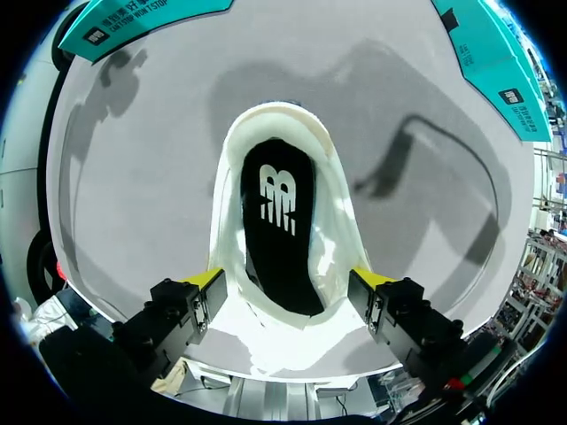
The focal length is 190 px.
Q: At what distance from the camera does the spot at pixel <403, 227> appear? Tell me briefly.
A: Estimated at 19.8 cm.
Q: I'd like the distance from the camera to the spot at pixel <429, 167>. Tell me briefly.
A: Roughly 18.5 cm from the viewpoint.
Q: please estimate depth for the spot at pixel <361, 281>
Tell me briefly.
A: 8.8 cm or so.
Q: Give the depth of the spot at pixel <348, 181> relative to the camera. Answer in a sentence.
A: It's about 18.9 cm away.
